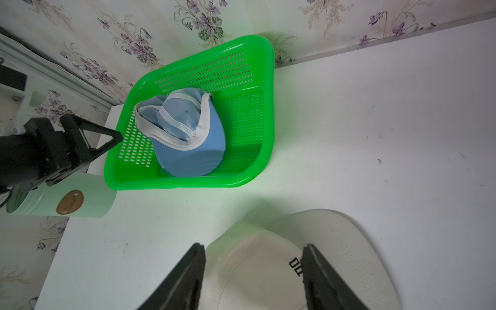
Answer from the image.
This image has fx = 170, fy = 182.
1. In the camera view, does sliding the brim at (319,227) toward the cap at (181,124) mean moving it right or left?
Left.
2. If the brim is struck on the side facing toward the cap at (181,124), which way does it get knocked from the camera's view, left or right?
Right.
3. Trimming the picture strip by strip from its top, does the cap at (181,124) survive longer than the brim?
No.
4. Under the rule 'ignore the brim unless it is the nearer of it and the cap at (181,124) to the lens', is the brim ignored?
No.
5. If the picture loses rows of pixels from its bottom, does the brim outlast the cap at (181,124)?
No.
